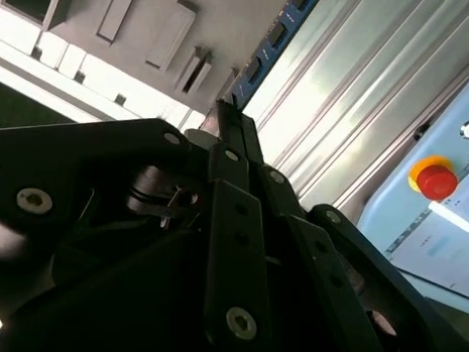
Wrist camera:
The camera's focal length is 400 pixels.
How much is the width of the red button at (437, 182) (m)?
Approximately 0.03m.
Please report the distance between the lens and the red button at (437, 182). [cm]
Approximately 33cm.
